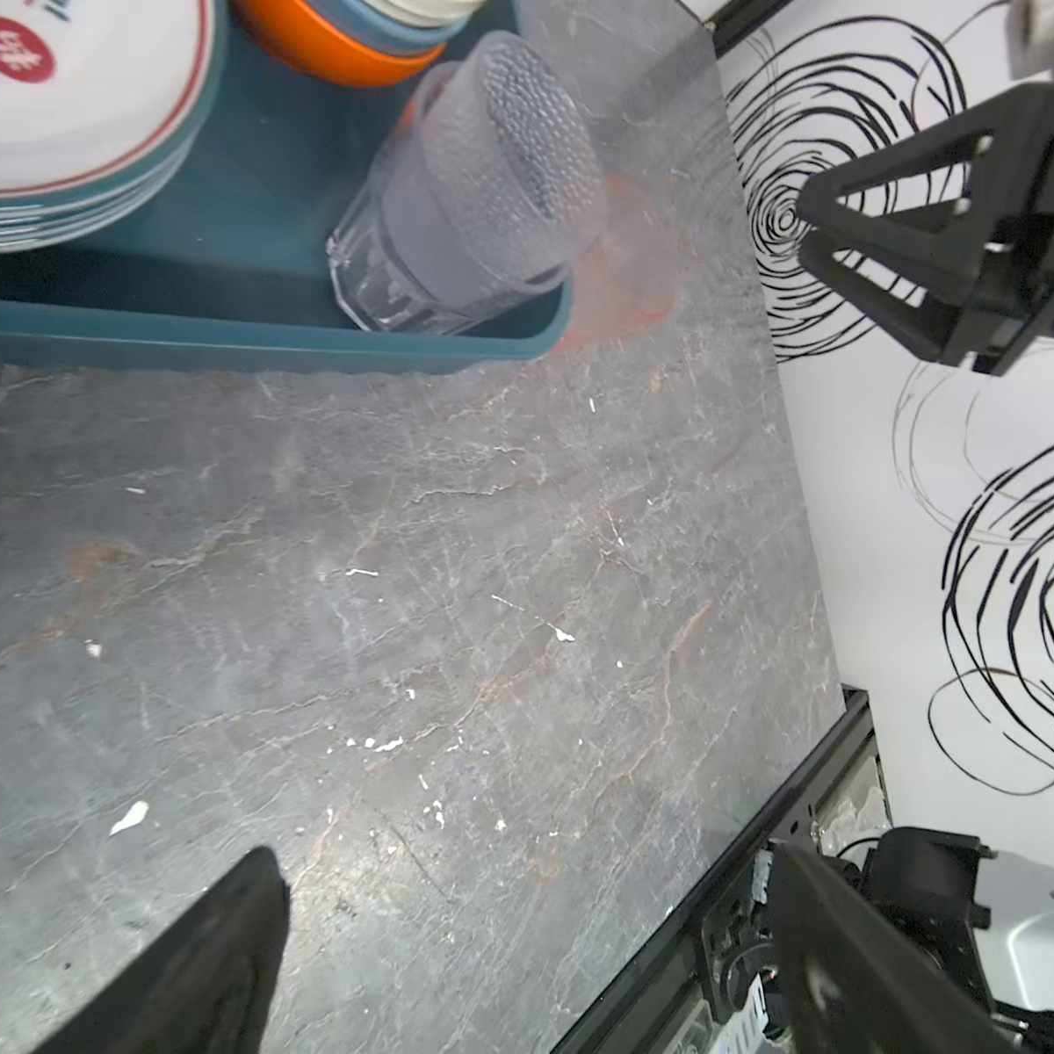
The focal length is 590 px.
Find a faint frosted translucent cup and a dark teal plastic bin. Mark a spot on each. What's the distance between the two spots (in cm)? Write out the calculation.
Faint frosted translucent cup: at (474, 213), depth ≈ 21.1 cm
Dark teal plastic bin: at (198, 287), depth ≈ 23.3 cm
Offset across the image ≈ 11.2 cm
Depth offset = 23.3 − 21.1 = 2.2 cm
Total distance = √(offset across the image² + depth offset²) = √(11.2² + 2.2²) = 11.4 cm
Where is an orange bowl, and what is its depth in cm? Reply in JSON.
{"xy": [292, 46], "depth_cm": 23.7}
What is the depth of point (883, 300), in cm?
27.3
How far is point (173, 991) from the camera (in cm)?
6.6
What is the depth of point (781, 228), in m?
0.678
